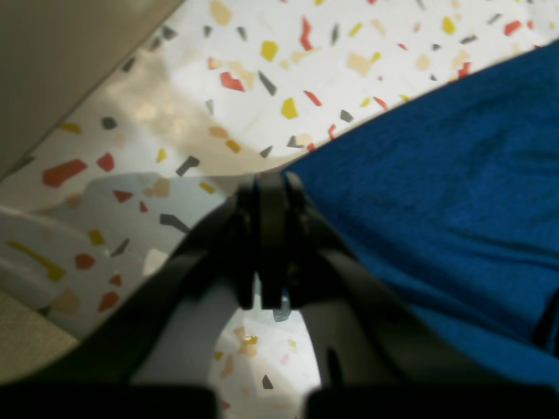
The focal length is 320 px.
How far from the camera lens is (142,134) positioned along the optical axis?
0.176m

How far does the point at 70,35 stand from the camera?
0.539 feet

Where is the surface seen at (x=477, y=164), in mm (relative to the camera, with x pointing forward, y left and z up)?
(254, -155, 35)

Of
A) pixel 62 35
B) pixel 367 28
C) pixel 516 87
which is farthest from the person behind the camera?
pixel 516 87

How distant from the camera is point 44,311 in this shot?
150 millimetres

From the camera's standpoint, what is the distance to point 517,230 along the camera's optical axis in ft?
0.883

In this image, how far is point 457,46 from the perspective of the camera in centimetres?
24.2

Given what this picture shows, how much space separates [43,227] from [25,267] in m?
0.021

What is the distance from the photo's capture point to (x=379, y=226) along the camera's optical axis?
0.232m

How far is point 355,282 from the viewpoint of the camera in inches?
2.79

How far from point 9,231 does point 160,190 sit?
75 mm

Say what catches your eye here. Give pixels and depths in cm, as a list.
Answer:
- t-shirt [469,175]: 25.2 cm

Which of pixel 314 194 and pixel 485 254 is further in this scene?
pixel 485 254

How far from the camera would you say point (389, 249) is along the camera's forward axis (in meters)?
0.236

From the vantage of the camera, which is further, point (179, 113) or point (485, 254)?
point (485, 254)

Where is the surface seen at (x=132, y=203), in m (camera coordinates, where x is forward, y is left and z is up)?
(0.177, 0.084, 0.003)

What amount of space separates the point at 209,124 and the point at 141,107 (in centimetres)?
3.9

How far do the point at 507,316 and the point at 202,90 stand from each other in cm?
30.2
